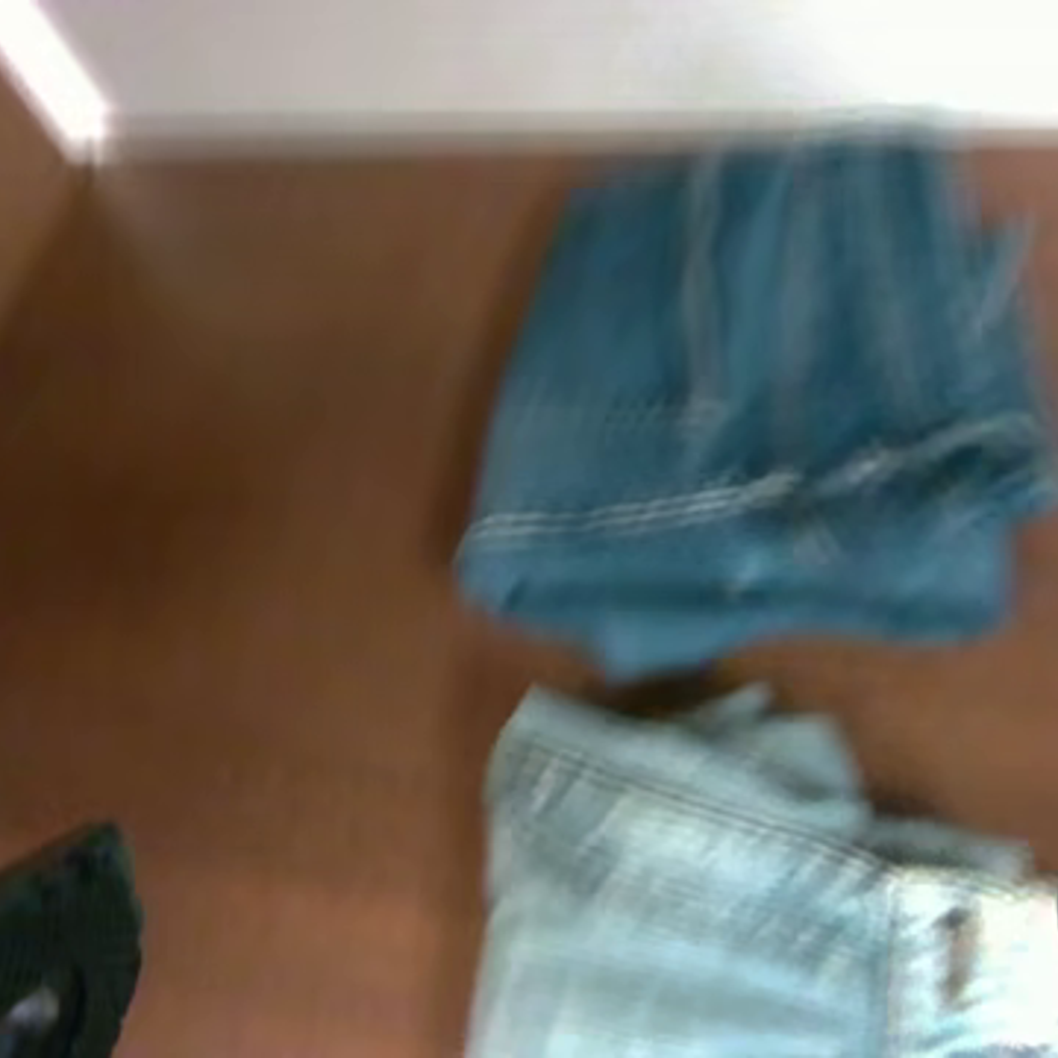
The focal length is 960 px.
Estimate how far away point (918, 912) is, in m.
0.292
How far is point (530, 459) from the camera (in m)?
0.400
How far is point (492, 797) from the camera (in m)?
0.332
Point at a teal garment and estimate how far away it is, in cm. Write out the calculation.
Position in the image: (771, 459)
Endpoints: (490, 435), (1042, 373)
Apparent span = √((1042 - 490)² + (435 - 373)²) = 555 px
Real span ≈ 22.6 cm
Distance = focal length × real span / apparent span = 960 × 22.6 / 555 = 39.1 cm
